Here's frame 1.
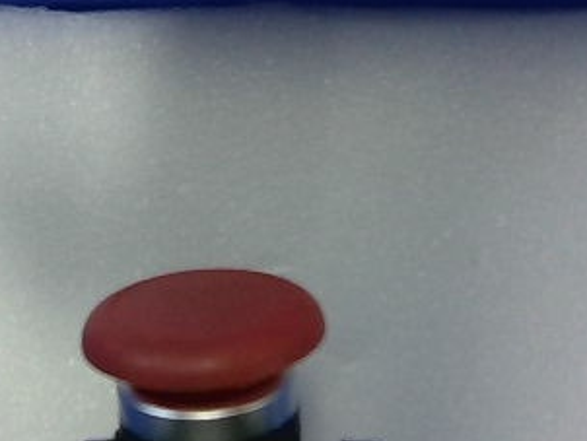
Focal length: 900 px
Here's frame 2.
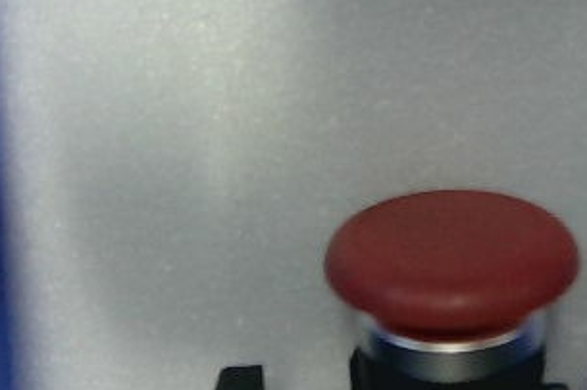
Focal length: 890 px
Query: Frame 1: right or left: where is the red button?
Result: left
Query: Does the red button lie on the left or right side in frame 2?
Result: right
